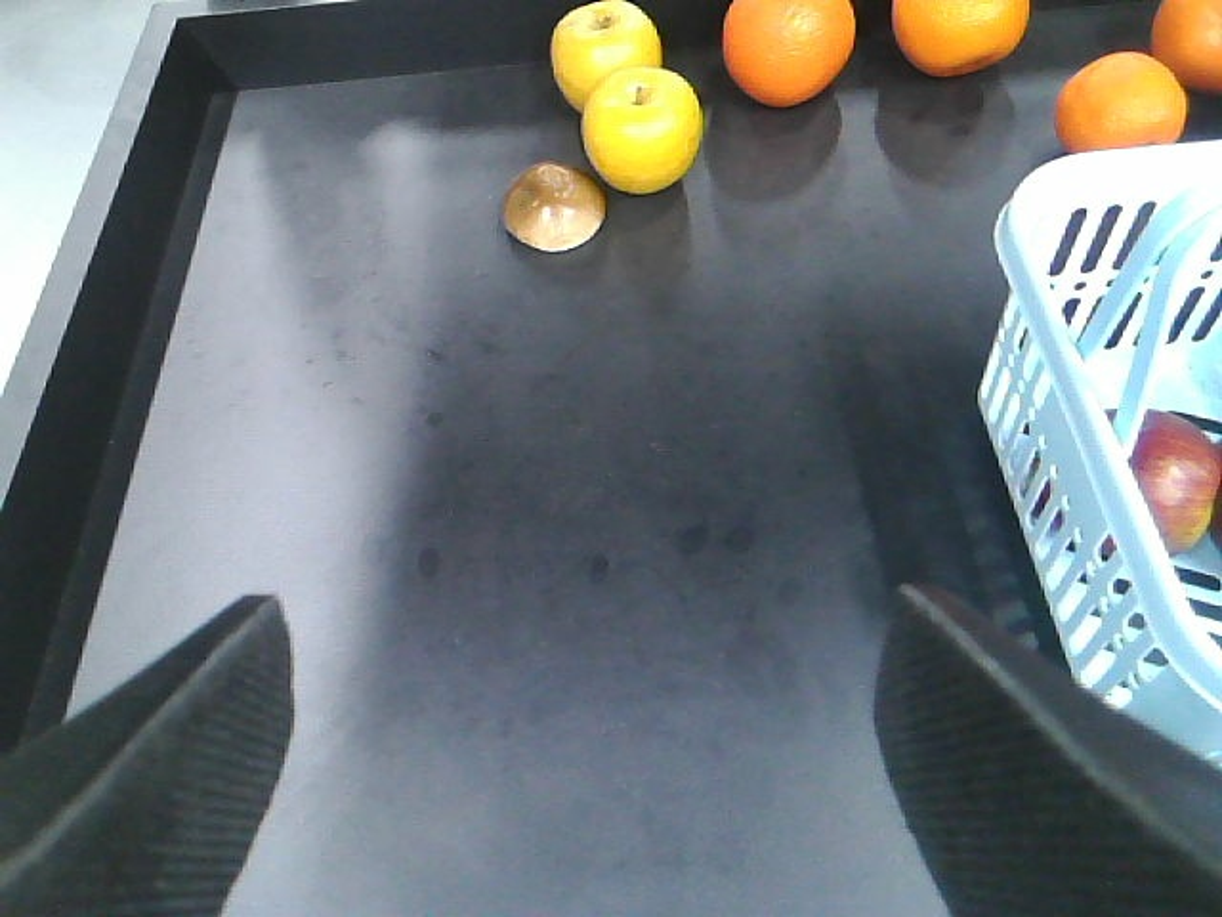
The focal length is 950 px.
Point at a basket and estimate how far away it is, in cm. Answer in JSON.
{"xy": [1110, 249], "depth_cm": 47.0}
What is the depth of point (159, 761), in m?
0.09
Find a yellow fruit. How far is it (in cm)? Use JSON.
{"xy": [642, 119], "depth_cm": 60.7}
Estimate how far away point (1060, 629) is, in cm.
44.0
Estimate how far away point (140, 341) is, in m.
0.60
